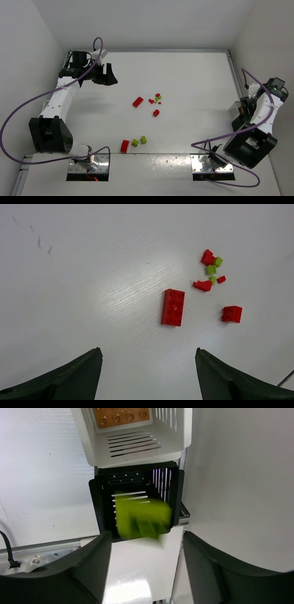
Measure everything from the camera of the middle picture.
How much distance separates the camera from the small red square brick at (232,313)? 39.3 cm
How much distance separates the camera from the long red brick at (173,307)? 35.7 cm
Quick one: is the long red brick at (173,307) under 5 cm wide? Reply YES or NO. YES
The small red square brick at (232,313) width? 3.6 cm
What's the real length of the long red brick at (173,307), longest dimension? 6.2 cm
